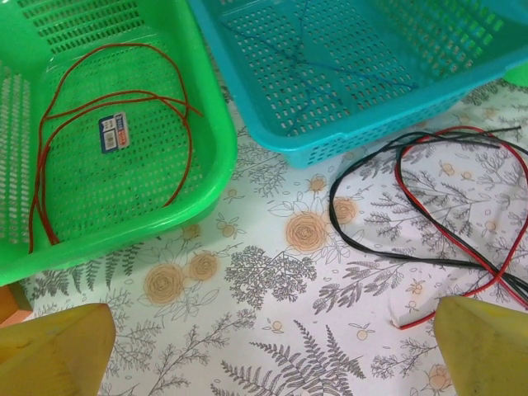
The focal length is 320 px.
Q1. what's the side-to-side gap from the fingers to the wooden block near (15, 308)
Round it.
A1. 9 inches left

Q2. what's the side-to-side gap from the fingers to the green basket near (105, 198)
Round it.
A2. 7 inches left

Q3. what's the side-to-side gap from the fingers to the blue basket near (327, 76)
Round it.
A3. 3 inches right

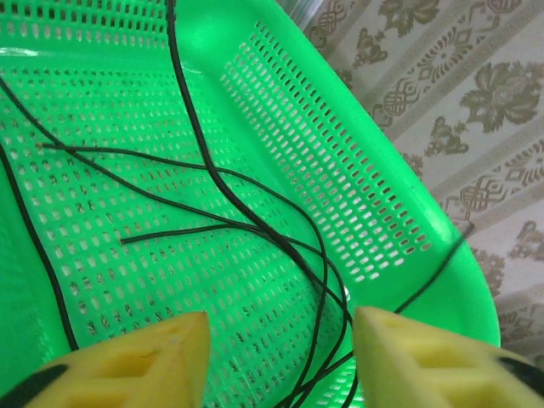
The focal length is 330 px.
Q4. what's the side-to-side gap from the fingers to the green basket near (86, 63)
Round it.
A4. 6 inches left

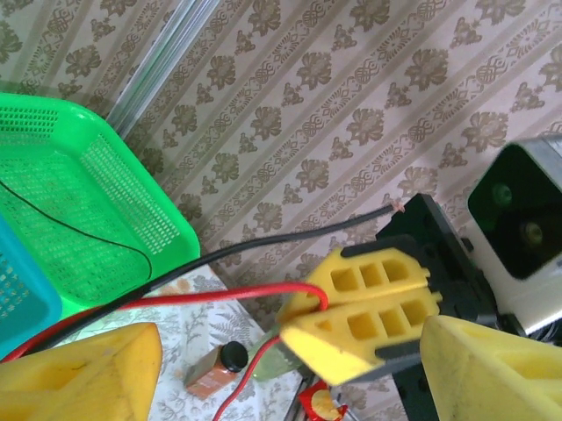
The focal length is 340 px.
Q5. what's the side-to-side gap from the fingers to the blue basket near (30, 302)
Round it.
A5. 11 inches left

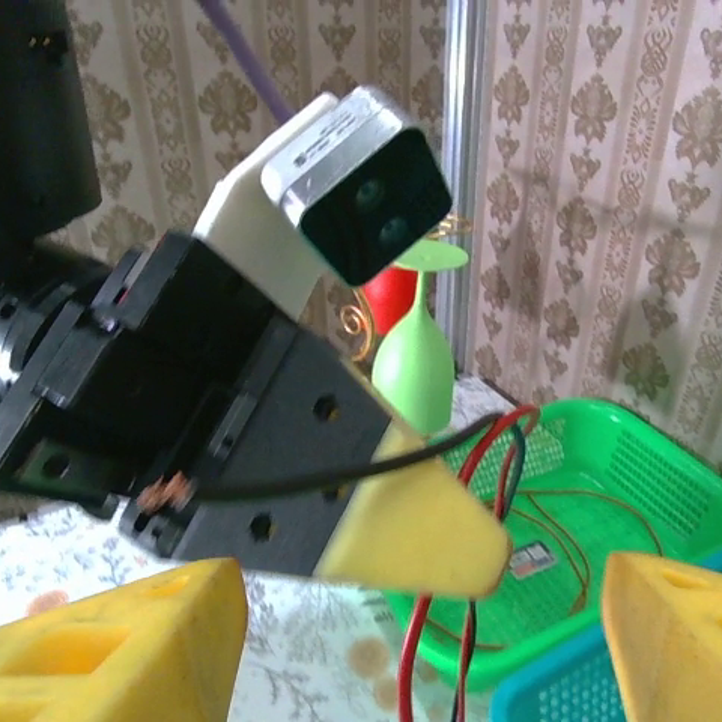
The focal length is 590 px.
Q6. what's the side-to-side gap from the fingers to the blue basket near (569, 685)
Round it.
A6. 5 inches right

